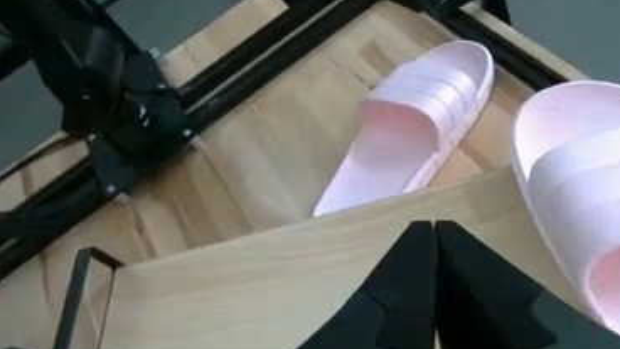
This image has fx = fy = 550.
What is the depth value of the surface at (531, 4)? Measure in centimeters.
179.2 cm

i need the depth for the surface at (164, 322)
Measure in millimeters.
375 mm

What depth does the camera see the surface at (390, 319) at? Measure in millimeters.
66 mm

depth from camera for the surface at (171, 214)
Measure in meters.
0.653 m

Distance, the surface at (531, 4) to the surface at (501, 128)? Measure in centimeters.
149.6 cm

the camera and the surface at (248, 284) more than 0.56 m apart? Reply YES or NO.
NO

